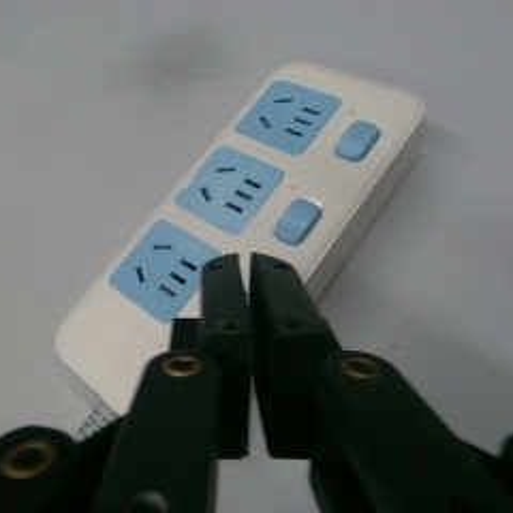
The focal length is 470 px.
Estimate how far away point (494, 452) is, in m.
0.144
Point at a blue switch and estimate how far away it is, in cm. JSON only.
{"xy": [298, 219], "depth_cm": 17.0}
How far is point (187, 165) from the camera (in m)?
0.236
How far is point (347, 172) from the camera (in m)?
0.175
